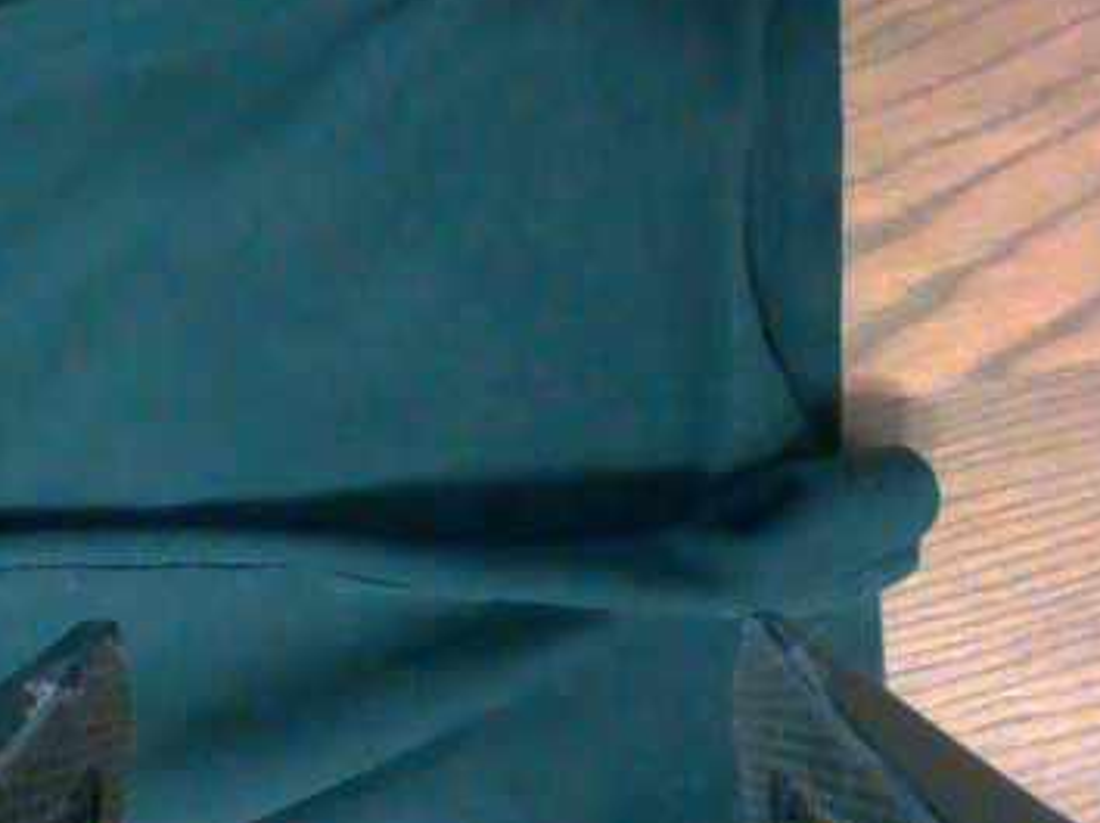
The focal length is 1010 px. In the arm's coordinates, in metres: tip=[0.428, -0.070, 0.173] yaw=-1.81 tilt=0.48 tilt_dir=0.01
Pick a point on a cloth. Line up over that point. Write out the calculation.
Cloth: pixel (197, 274)
Spot straight below the gripper: (513, 484)
Gap right in the image ≈ -0.089 m
Gap up in the image ≈ 0.058 m
Image right, in the arm's axes = (cos(yaw), sin(yaw)) = (cos(-1.81), sin(-1.81)) = (-0.237, -0.972)
Image up, in the arm's axes = (-sin(yaw), cos(yaw)) = (0.972, -0.237)
Move = gap right · image right + gap up · image up = -0.089 · (-0.237, -0.972) + 0.058 · (0.972, -0.237) = (0.077, 0.073) m
Target = tip + move = (0.428, -0.070) + (0.077, 0.073) = (0.505, 0.003) m
Length of the move = √(0.077² + 0.073²) = 0.106 m
Lined up before the move (within 0.02 m)? 0.106 ≥ 0.02, so no
